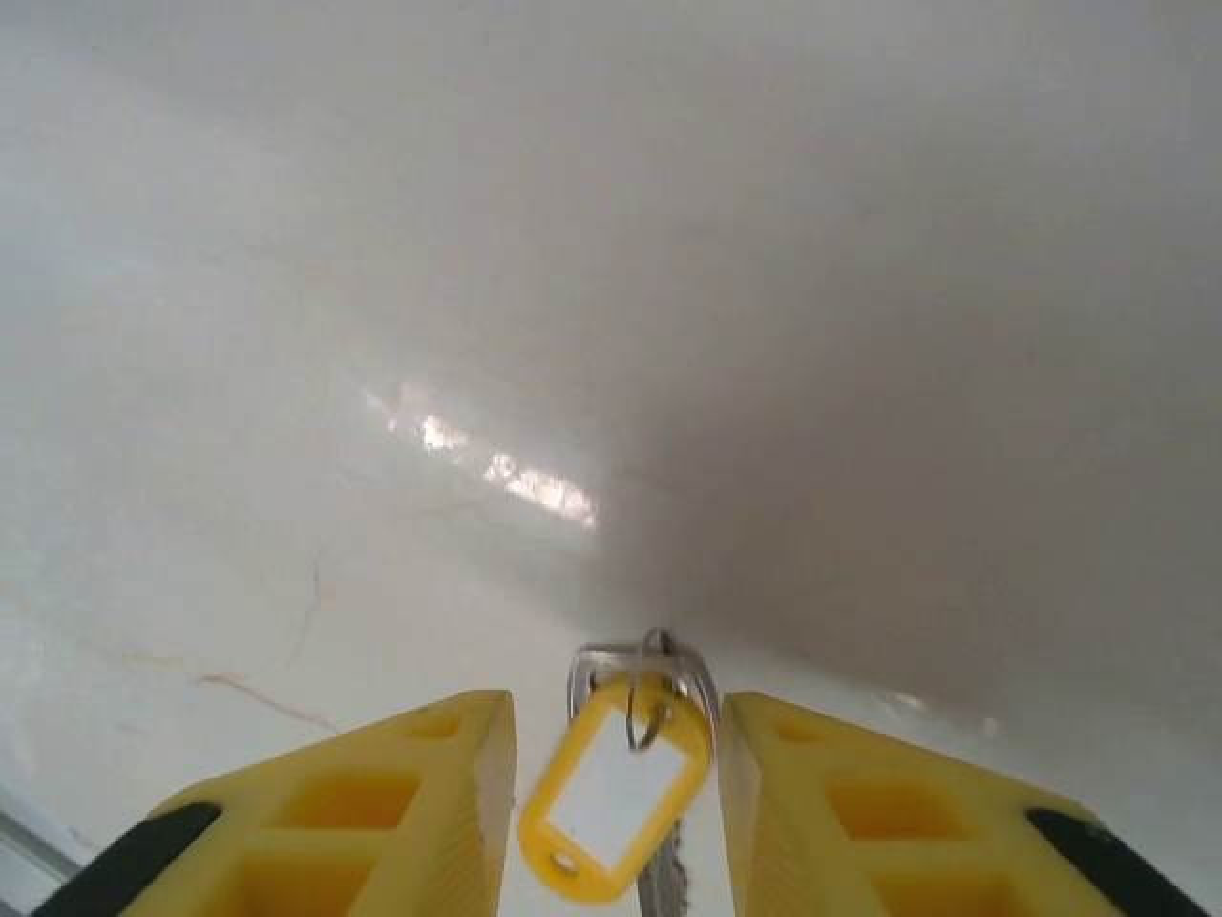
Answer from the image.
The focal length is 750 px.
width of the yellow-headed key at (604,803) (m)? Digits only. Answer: 0.022
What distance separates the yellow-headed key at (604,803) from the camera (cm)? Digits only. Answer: 12.2
